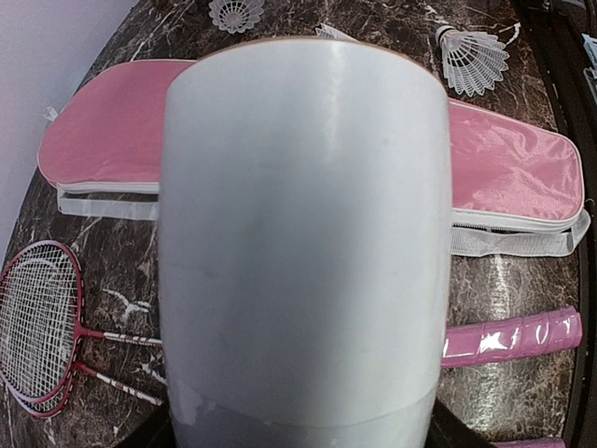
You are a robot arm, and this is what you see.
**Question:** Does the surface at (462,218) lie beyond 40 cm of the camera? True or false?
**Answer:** false

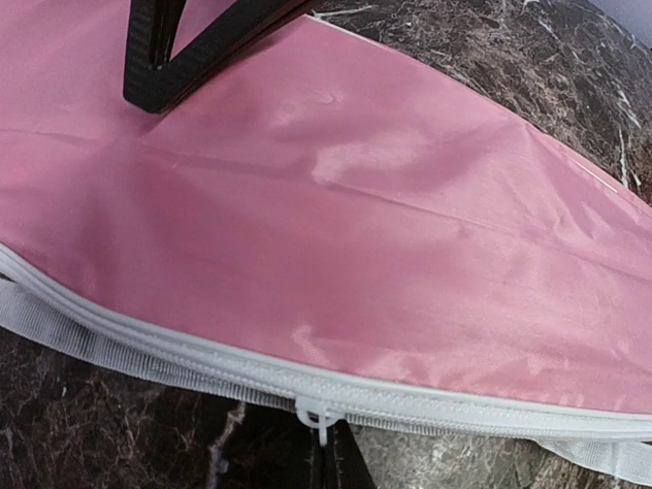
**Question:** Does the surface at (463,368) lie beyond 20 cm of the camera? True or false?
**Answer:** false

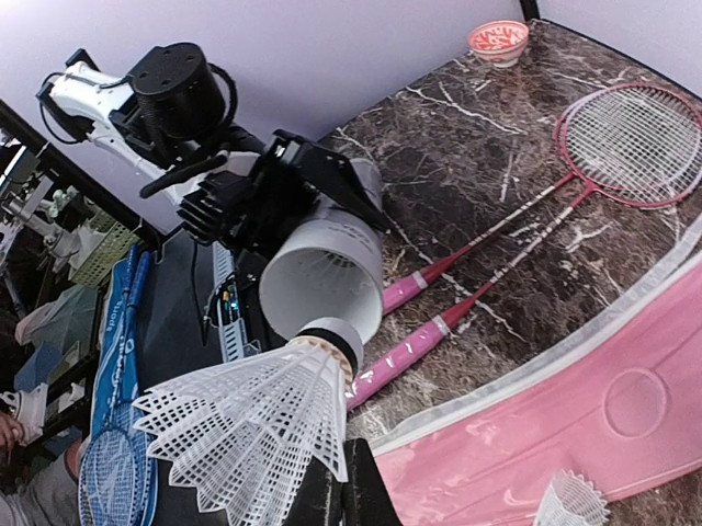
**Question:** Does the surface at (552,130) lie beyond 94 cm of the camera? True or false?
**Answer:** false

